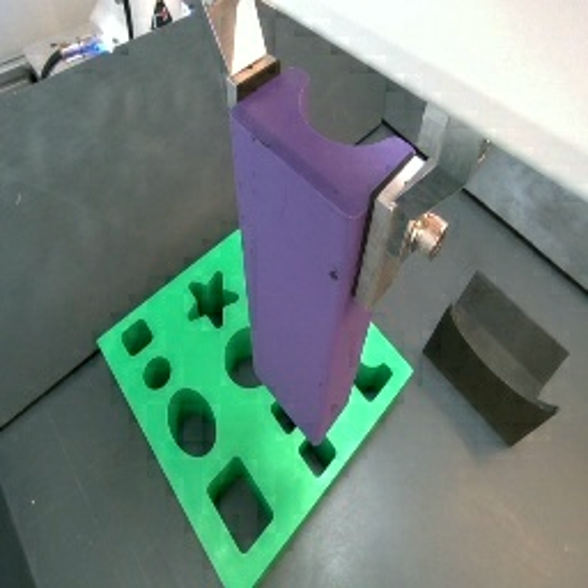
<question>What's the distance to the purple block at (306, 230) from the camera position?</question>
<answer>0.131 m</answer>
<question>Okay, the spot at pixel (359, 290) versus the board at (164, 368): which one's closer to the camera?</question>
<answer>the spot at pixel (359, 290)</answer>
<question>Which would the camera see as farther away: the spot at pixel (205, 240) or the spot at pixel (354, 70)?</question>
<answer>the spot at pixel (354, 70)</answer>
